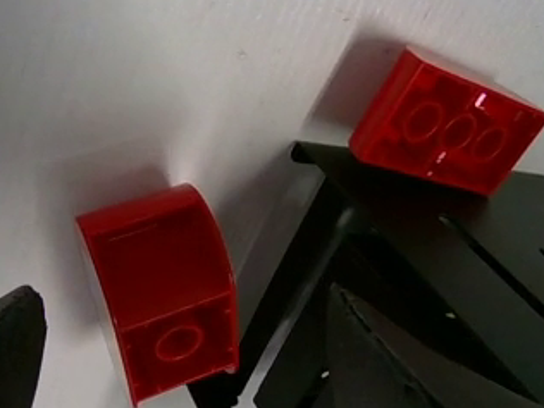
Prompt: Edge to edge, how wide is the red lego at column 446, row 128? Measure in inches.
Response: 1.3

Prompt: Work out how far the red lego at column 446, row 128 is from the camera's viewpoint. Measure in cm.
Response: 19.5

